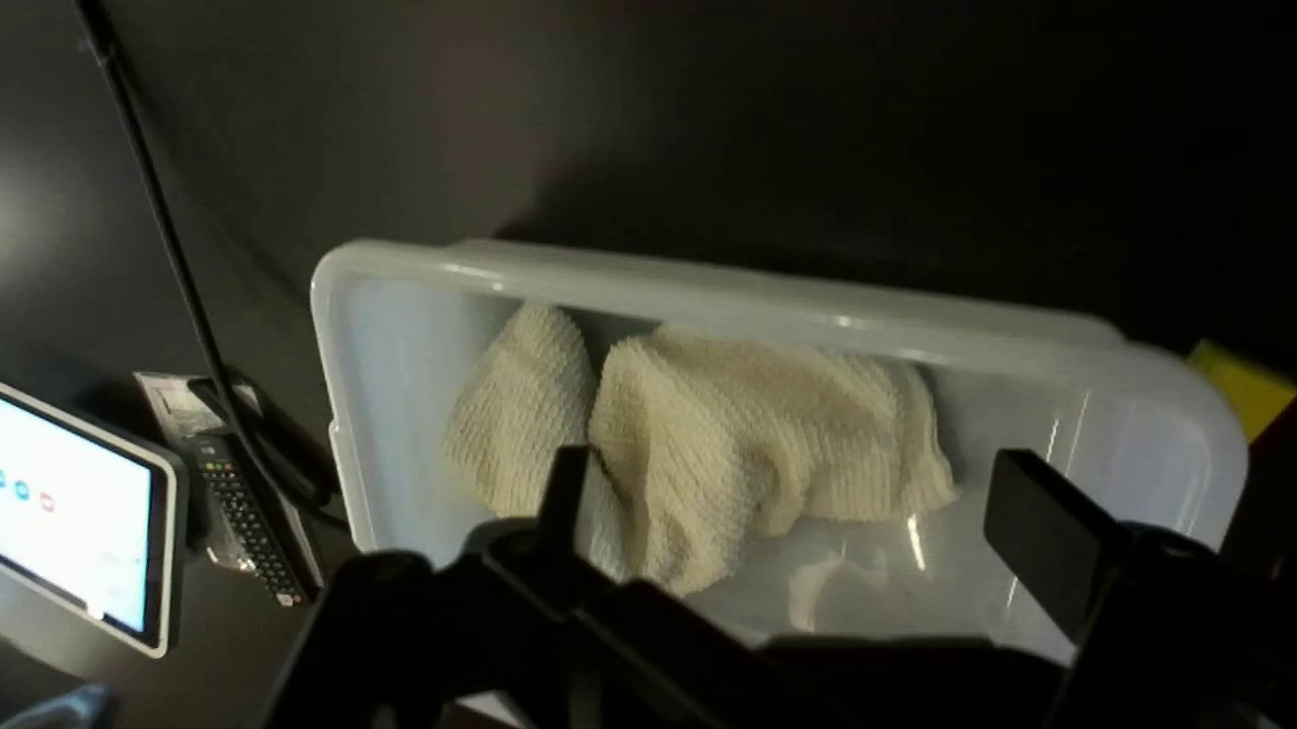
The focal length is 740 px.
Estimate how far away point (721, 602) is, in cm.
44.0
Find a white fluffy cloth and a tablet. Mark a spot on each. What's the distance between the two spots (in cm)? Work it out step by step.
White fluffy cloth: at (754, 433), depth ≈ 33.0 cm
Tablet: at (92, 484), depth ≈ 62.5 cm
Offset in the image plane ≈ 52.0 cm
Depth offset = 62.5 - 33.0 = 29.5 cm
Straight-line distance = sqrt(offset in the image plane^2 + depth offset^2) = sqrt(52.0^2 + 29.5^2) = 59.8 cm
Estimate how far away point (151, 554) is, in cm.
61.3
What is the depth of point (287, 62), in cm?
42.3
